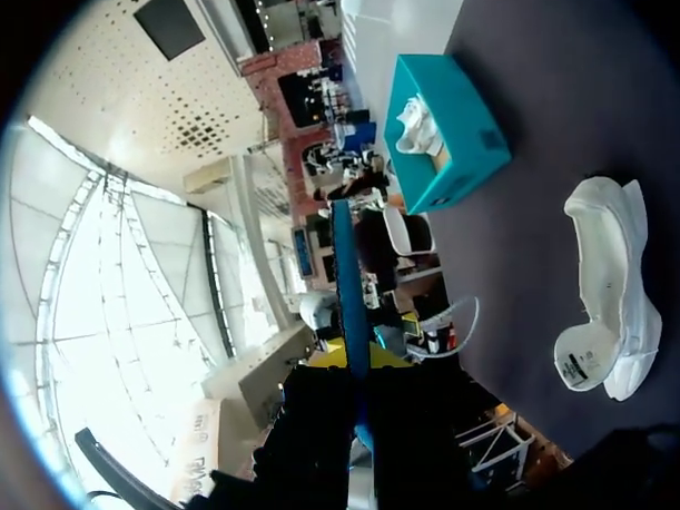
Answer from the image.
Find the real distance, not the image one, between the spot at pixel (269, 187) and the spot at pixel (257, 125).
Roughly 2.02 m
What's the z-distance of the spot at pixel (291, 97) from the camera?
Roughly 5.40 m
Estimate depth: the spot at pixel (279, 359).
Roughly 6.44 m
What distance separates the spot at pixel (305, 339) from the camera?
Roughly 7.40 m
Please compute the straight-line distance between the spot at pixel (305, 339) and the spot at pixel (279, 359).
Roughly 1.23 m
Quick one: depth of the spot at pixel (265, 153)?
Roughly 6.21 m
So how far away from us is the spot at pixel (269, 187) in this picture?
Roughly 6.93 m
